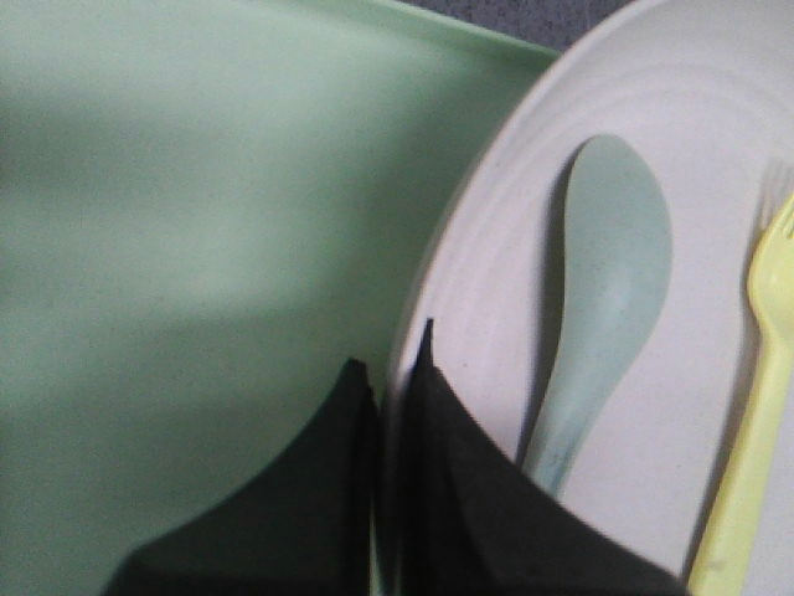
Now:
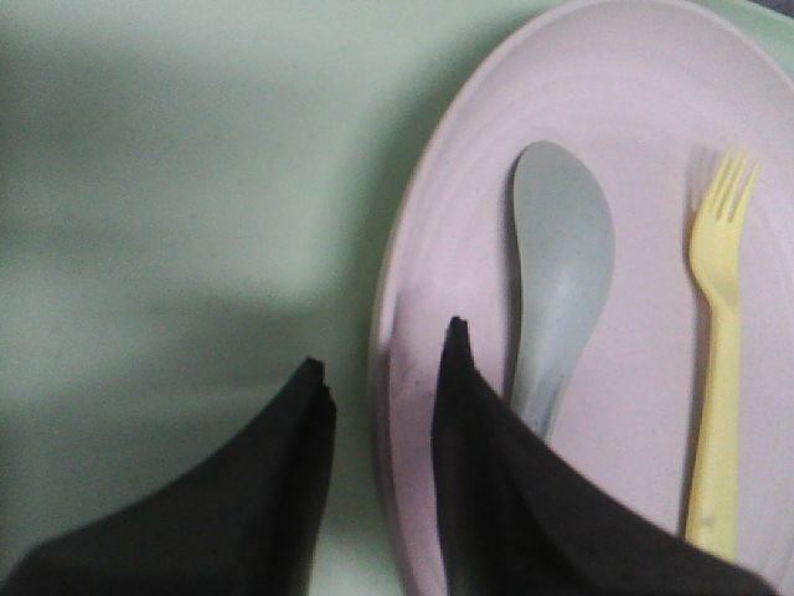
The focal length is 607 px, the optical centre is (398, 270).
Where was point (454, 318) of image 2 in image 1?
moved
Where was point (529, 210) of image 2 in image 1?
moved
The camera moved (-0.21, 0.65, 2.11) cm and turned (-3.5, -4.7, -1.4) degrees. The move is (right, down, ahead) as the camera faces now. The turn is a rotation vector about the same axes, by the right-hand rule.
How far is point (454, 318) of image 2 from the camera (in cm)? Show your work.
Same point in image 1: it moved, so can't triangulate
Depth ~ 13.3 cm
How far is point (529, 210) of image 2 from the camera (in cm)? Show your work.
Same point in image 1: it moved, so can't triangulate
Depth ~ 16.6 cm
